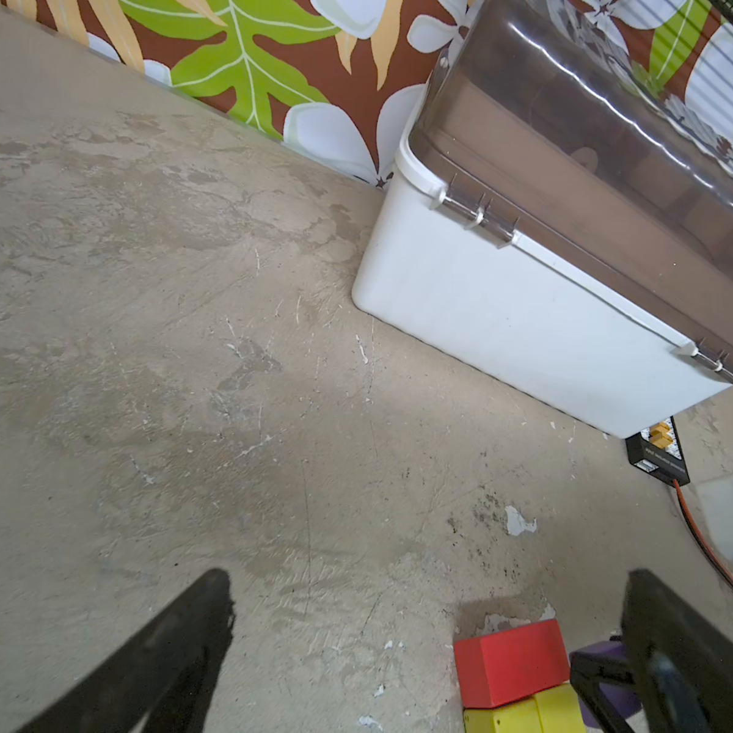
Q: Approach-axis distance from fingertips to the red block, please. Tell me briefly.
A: 7.2 cm more.
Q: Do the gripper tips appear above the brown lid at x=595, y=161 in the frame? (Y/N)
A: N.
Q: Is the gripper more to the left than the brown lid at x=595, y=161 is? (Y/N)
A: Y
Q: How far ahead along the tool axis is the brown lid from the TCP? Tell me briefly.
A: 20.0 cm in the pointing direction.
